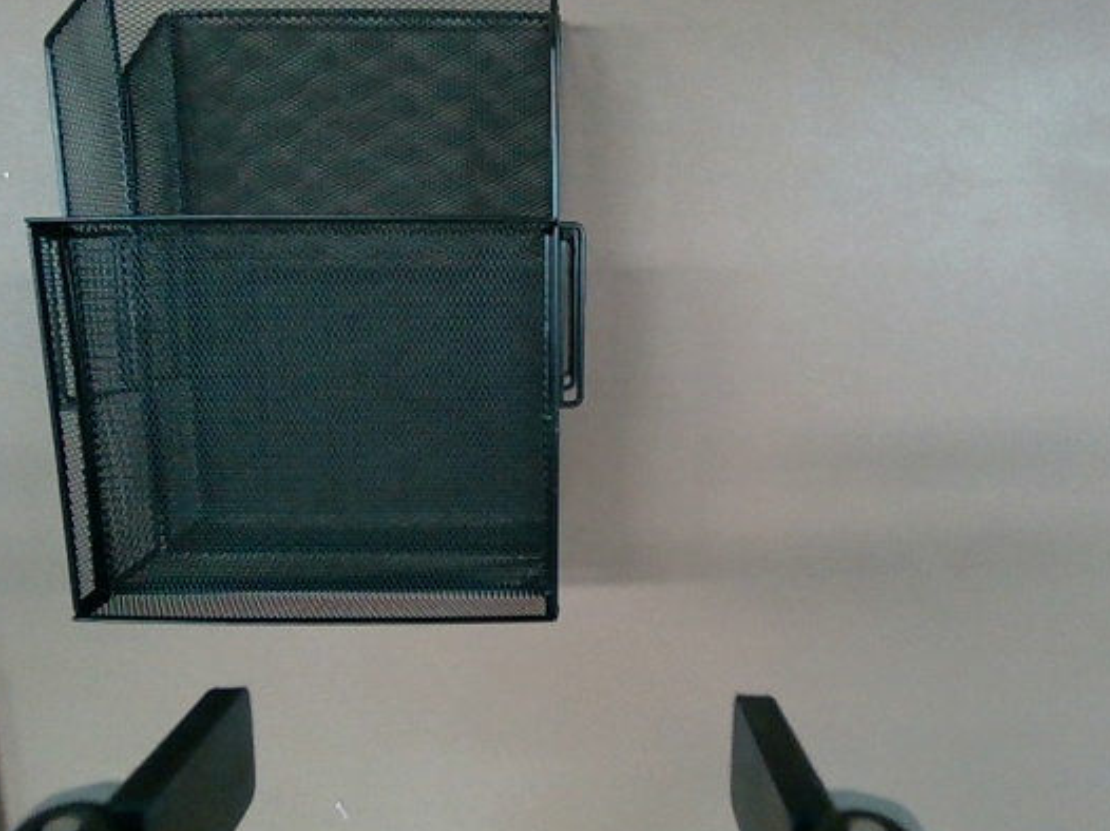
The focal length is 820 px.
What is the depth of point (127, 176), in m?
0.454
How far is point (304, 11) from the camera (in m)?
0.494
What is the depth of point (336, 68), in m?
0.504
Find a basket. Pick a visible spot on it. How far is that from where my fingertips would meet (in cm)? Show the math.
Where the fingertips would meet: pixel (500, 713), depth ≈ 16.4 cm
Basket: pixel (311, 275), depth ≈ 52.1 cm
Ahead = object depth − fingertip depth = 52.1 − 16.4 = 35.7 cm
Right of the fingertips ≈ -14.4 cm
Down from the fingertips ≈ -15.0 cm
Total distance = √(ahead² + right² + down²) = √(35.7² + (-14.4)² + (-15.0)²) = 41.3 cm
